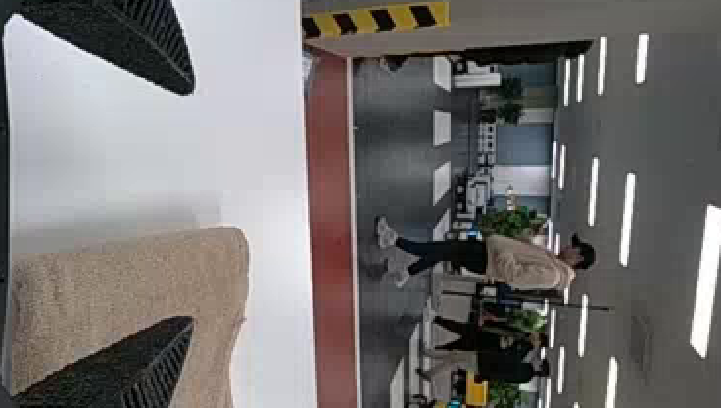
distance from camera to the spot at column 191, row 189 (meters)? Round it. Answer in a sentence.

Measured from the camera, the spot at column 191, row 189 is 0.37 meters away.

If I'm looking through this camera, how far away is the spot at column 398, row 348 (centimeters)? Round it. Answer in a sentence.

Along the camera's viewing axis, the spot at column 398, row 348 is 485 centimeters out.

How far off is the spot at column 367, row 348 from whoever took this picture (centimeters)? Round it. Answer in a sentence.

The estimated depth of the spot at column 367, row 348 from the camera is 382 centimeters.

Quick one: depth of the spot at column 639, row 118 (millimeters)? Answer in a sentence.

From where the picture was taken, the spot at column 639, row 118 is about 5454 millimeters away.

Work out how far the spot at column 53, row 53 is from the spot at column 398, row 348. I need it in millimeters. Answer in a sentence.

The vector from the spot at column 53, row 53 to the spot at column 398, row 348 has a length of 4954 millimeters.

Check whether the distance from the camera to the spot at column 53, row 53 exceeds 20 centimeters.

Yes

